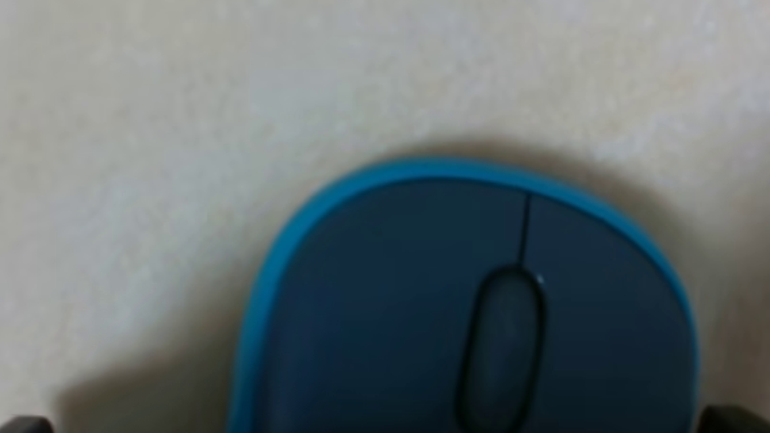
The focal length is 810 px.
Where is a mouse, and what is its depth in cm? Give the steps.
Location: (463, 384)
Edge pixels: (234, 372), (697, 372)
Size in pixels = 697 - 234 = 463 px
Actual size ~ 5.8 cm
Distance = focal length * actual size / size in pixels = 810 * 5.8 / 463 = 10.1 cm
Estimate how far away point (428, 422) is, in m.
0.096
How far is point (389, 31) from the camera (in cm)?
11.0
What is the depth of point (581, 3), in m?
0.108
